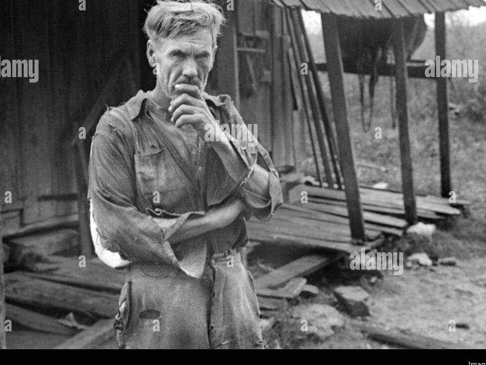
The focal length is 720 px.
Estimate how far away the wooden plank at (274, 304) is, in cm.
611.3
